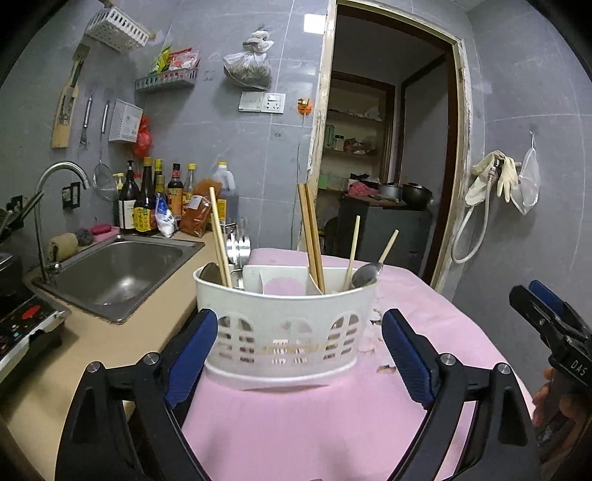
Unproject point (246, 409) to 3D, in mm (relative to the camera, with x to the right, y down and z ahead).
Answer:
(-52, 165, 190)

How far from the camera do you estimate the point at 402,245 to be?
1328 mm

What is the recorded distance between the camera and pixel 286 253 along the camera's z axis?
632 millimetres

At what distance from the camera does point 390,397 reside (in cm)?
21.3

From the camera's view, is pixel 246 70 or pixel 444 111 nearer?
pixel 246 70

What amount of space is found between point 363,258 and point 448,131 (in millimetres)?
902

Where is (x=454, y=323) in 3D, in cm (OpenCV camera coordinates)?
(31.5, 14.6, 35.9)

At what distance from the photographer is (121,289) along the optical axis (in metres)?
0.57

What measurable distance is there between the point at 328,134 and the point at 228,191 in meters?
1.58

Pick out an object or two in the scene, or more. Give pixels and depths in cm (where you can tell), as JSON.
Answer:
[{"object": "steel sink", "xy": [115, 270], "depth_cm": 56.5}, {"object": "tap", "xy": [38, 228]}, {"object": "pink cloth-covered table", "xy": [333, 426], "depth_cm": 17.7}, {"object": "stove", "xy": [22, 326]}, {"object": "white plastic utensil caddy", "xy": [285, 333], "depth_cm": 19.9}]

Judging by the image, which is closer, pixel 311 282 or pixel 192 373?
pixel 192 373

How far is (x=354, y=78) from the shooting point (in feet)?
5.58

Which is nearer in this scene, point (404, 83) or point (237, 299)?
point (237, 299)

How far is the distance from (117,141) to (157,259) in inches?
18.80

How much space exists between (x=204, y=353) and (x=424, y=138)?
1858 mm

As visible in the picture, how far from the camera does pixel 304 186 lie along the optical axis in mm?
267

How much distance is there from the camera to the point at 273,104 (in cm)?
73.0

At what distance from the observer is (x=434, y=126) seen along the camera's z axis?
1.22m
